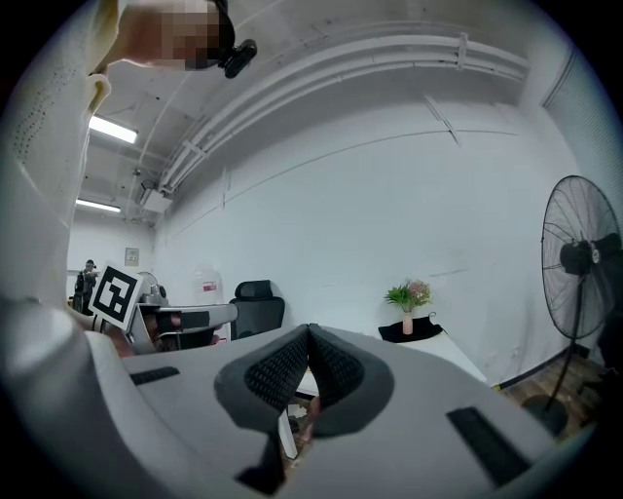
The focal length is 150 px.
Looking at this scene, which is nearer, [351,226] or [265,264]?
[351,226]

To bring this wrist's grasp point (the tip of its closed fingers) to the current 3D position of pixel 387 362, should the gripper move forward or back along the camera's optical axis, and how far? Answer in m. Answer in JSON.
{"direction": "back", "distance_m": 0.048}

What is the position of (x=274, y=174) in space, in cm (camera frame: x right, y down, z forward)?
(-35.5, -76.0, 133.4)

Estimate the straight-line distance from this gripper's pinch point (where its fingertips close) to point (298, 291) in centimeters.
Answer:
103.4

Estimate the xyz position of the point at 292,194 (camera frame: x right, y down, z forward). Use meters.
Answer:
(-0.160, -0.498, 1.221)

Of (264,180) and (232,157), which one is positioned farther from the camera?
(232,157)

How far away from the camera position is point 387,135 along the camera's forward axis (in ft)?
3.062

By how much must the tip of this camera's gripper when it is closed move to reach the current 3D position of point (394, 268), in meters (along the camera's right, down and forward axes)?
(0.538, 0.052, 0.749)

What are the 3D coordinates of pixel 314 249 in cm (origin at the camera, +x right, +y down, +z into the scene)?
(2.9, -2.1, 108.7)

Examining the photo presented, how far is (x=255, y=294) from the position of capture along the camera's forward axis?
3.806ft

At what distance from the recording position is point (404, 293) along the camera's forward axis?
715 mm

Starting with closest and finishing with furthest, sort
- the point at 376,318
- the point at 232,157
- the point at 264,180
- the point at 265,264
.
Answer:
1. the point at 376,318
2. the point at 265,264
3. the point at 264,180
4. the point at 232,157

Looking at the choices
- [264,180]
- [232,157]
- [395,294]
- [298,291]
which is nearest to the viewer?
[395,294]

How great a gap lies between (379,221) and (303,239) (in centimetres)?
56.8

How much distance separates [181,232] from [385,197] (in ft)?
10.199

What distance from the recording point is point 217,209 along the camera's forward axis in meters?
1.680

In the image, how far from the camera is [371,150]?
98.2cm

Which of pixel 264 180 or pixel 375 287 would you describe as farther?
pixel 264 180

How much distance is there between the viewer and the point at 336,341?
0.273ft

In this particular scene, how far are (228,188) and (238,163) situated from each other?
36.5 centimetres

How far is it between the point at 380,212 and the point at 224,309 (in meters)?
1.012

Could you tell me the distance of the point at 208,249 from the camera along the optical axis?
166.2 centimetres

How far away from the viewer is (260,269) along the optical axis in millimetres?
1276

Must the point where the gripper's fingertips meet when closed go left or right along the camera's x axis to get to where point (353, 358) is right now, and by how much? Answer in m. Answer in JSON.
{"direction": "right", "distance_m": 0.029}

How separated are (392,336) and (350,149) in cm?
136.1

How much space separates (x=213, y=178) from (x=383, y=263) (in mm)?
2458

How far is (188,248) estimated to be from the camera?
1.941 meters
